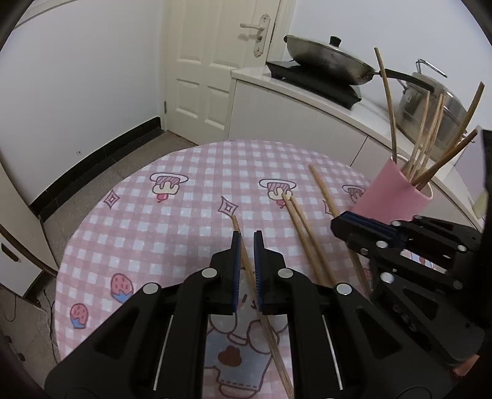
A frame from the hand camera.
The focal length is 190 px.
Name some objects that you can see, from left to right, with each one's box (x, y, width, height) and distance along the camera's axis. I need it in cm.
white door: [165, 0, 115, 144]; 87.7 cm
white cabinet: [228, 81, 138, 84]; 49.7 cm
black induction cooktop: [266, 61, 96, 48]; 41.4 cm
wooden chopstick: [282, 193, 50, 94]; 18.8 cm
metal frying pan: [284, 35, 150, 58]; 39.9 cm
wooden chopstick: [290, 195, 46, 93]; 17.6 cm
wooden chopstick: [308, 164, 63, 134]; 19.0 cm
pink cup: [351, 155, 82, 69]; 17.3 cm

